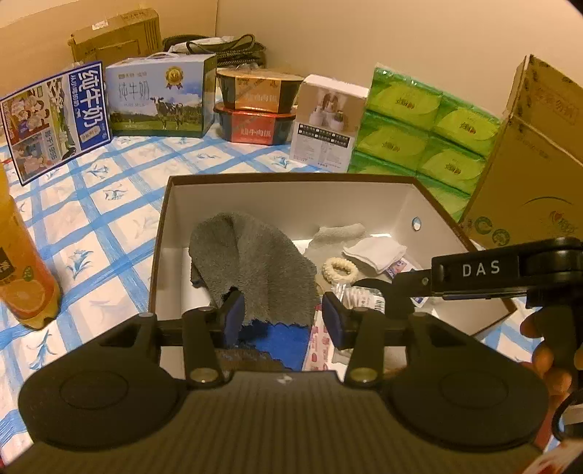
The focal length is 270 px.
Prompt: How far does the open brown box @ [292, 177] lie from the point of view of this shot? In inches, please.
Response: 12.9 inches

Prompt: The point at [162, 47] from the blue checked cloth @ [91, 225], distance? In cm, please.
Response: 112.2 centimetres

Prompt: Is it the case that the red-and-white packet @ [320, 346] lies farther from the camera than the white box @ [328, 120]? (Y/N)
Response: N

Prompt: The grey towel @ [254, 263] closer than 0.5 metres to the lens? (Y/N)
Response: Y

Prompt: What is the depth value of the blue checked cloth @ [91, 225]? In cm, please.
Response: 36.6 centimetres

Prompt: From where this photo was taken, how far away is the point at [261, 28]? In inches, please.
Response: 45.2 inches

